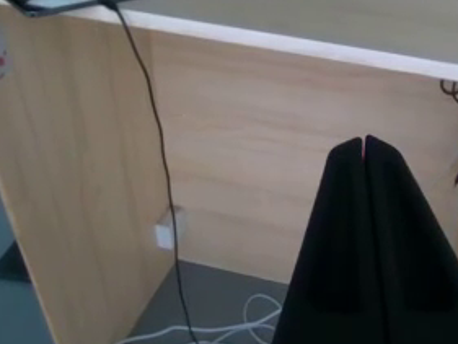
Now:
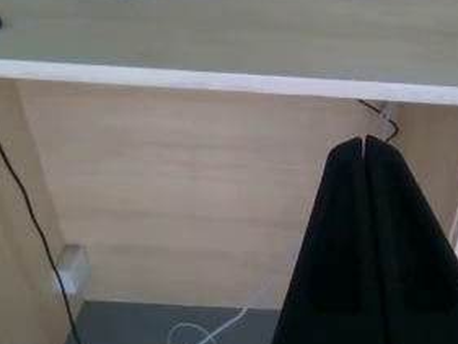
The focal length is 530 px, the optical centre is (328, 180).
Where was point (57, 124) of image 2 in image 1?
[180, 93]
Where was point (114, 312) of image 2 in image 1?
[201, 273]
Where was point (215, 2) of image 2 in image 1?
out of view
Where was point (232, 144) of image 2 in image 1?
[330, 130]
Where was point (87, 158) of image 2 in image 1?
[200, 127]
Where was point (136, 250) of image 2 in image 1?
[228, 218]
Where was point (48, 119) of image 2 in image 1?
[173, 88]
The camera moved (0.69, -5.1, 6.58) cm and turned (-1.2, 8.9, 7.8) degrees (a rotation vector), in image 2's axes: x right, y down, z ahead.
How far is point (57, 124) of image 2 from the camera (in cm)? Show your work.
In image 1: (180, 93)
Lens distortion: small
Without the rotation = (180, 93) rotated by (1.2, -8.9, -7.8) degrees = (74, 104)
Disparity in y = 104 − 124 = -20 px
Pixels from centre = 104 − 180 = -76 px
Depth = (focal length × move down − pixels from centre × move ahead) / disparity = (530 × (-5.1) − (-76) × 6.58) / (-20) = (-2703 − (-500.08)) / (-20) = -2202.92 / (-20) = 110.1 cm
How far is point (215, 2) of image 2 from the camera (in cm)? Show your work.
In image 1: out of view, so can't triangulate
Estimated depth ≈ 61.1 cm
